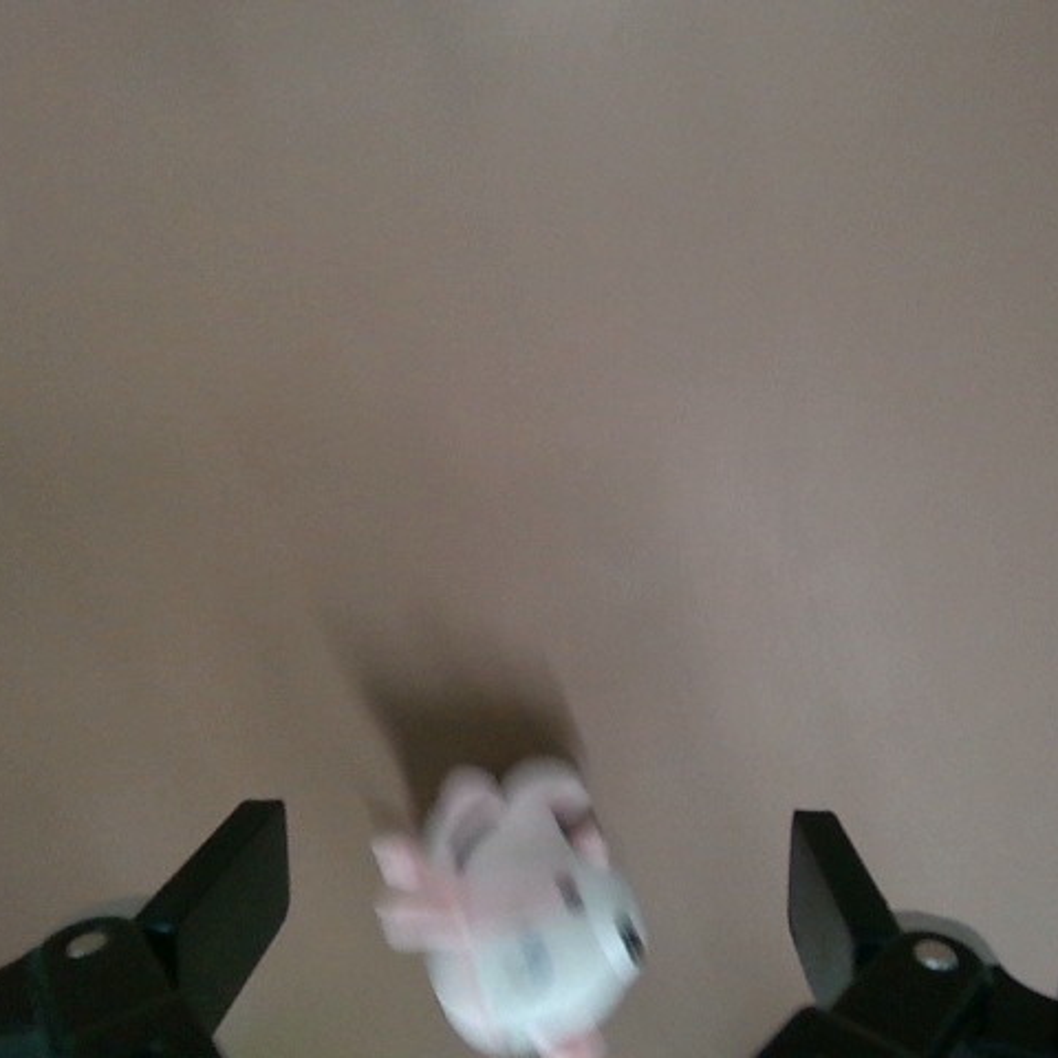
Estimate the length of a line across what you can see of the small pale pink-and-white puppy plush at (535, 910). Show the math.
Actual size ≈ 11.5 cm
Endpoints: (425, 959), (617, 875)
Size in the image = √((617 - 425)² + (959 - 875)²) = 210 px
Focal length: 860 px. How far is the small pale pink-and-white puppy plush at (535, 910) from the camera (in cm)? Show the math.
Distance = focal length × actual size / size in the image = 860 × 11.5 / 210 = 47.1 cm
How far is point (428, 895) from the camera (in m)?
0.466
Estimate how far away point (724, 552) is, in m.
0.496
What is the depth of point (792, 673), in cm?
53.2
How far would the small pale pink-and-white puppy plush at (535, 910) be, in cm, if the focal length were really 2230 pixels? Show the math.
Distance = focal length × actual size / size in the image = 2230 × 11.5 / 210 = 122.1 cm
